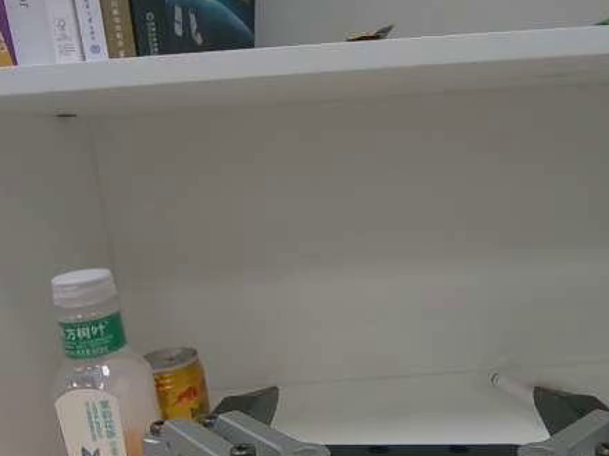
Width of the green label please. Tell me briefly. Best guess: 2.5 cm.
Tell me the distance from the viewpoint to the green label. Answer in a sentence. I'd say 38.6 cm.
